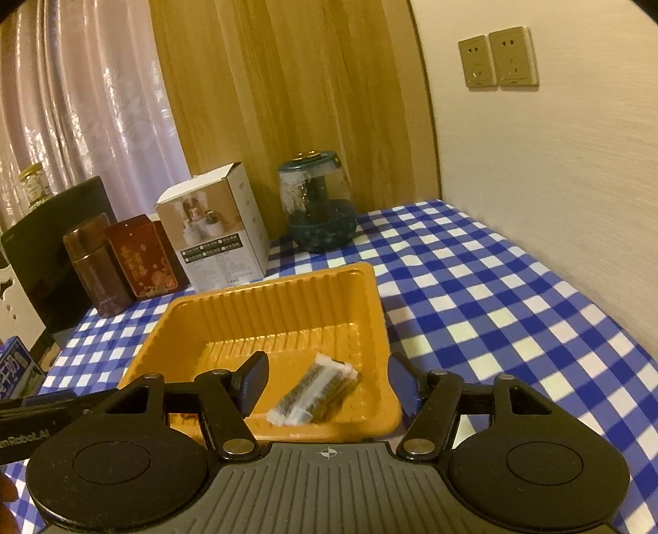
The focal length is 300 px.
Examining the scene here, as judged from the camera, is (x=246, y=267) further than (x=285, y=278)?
Yes

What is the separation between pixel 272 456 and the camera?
54 mm

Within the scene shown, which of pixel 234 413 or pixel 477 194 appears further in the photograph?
pixel 477 194

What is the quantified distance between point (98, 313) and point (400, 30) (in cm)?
87.2

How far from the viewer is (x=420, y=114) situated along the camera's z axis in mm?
547

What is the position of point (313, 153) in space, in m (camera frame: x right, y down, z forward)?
(-0.026, -0.219, 0.480)

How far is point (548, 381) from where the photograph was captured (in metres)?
0.226

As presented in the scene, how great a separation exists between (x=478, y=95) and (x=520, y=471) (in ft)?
1.732

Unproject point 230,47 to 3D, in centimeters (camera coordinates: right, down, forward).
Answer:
(-18.1, -43.7, 41.9)

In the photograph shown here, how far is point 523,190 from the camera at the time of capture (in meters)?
0.376

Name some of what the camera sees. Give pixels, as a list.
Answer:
- blue box (17, 366)

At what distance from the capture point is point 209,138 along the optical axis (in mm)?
505

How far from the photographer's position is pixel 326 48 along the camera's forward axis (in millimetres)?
453

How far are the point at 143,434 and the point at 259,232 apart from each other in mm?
512

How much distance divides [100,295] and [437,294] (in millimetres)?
600

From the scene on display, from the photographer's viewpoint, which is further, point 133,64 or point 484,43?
point 133,64

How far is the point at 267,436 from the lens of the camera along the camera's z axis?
0.617ft

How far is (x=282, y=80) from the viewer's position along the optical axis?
47.5 centimetres
